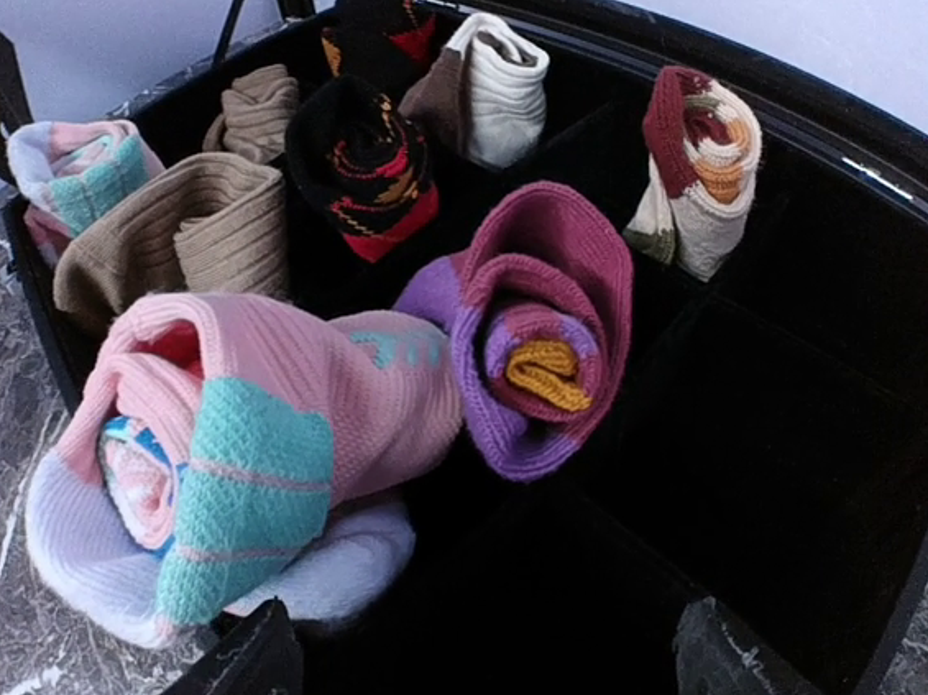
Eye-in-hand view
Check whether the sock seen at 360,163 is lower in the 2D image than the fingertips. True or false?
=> False.
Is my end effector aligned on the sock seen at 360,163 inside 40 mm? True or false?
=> False.
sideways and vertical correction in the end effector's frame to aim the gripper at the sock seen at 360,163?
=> Left: 39 mm; up: 70 mm.
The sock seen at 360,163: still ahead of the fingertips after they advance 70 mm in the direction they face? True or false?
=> True.
